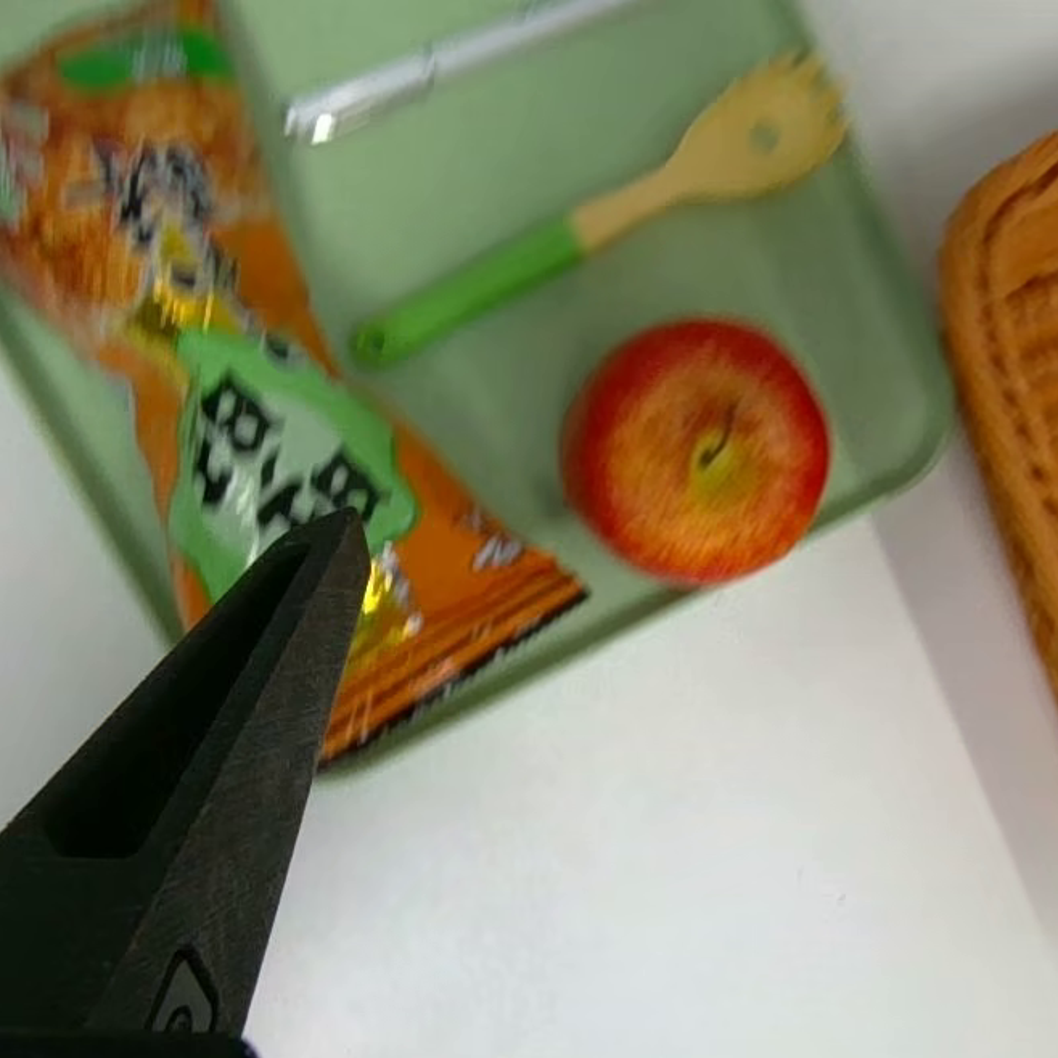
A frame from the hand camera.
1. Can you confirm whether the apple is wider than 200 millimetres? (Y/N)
N
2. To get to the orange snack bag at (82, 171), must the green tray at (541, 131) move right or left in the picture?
left
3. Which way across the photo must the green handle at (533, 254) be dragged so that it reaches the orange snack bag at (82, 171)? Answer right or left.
left
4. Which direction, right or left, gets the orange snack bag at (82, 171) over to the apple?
right
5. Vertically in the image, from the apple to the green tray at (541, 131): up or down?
up
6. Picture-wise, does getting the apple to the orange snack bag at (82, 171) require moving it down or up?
up
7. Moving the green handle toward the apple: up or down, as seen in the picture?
down
